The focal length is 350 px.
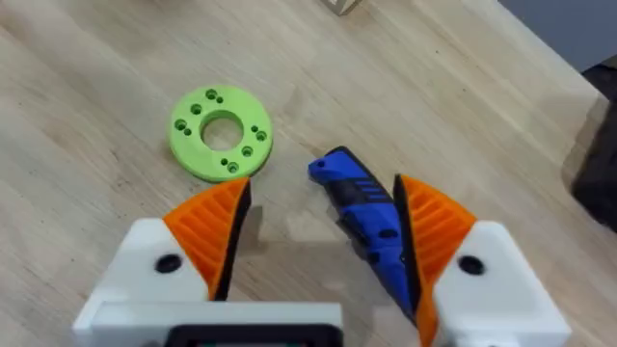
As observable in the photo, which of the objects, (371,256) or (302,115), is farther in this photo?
(302,115)

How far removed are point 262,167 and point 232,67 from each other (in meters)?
0.103

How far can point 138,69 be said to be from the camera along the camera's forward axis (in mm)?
324

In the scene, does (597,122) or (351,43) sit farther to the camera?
(597,122)

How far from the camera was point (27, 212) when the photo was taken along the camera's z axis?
0.921 ft

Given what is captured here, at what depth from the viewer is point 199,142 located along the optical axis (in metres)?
0.302

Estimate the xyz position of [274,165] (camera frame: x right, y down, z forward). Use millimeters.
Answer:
(-36, -3, 335)

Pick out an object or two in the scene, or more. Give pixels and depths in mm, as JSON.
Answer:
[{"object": "screwdriver", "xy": [365, 214], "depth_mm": 299}]

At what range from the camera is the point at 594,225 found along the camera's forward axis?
405 millimetres

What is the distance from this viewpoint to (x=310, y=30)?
37.4 centimetres

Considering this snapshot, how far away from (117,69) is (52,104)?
0.197 feet

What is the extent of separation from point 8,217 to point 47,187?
0.113ft

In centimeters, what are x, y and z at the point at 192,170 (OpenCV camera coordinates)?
(-10.1, 0.1, 29.8)

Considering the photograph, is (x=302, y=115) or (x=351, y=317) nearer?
(x=351, y=317)

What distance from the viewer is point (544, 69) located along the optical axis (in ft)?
1.435

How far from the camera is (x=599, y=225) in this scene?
0.406 m

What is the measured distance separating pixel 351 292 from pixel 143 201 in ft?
0.662

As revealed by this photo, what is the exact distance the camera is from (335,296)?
0.322m
